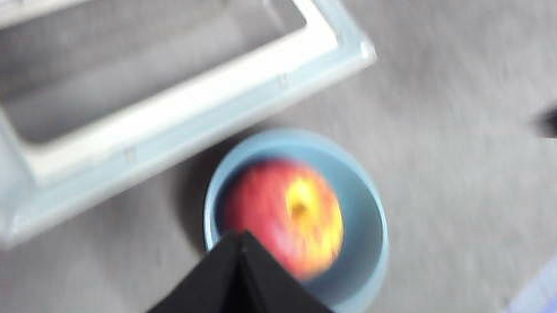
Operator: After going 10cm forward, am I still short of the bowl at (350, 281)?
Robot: yes
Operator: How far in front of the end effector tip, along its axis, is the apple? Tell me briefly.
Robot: About 17.1cm along the axis.
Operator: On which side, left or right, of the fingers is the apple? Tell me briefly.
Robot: Right.
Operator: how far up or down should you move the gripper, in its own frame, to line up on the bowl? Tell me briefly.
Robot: You need 12.3cm down.
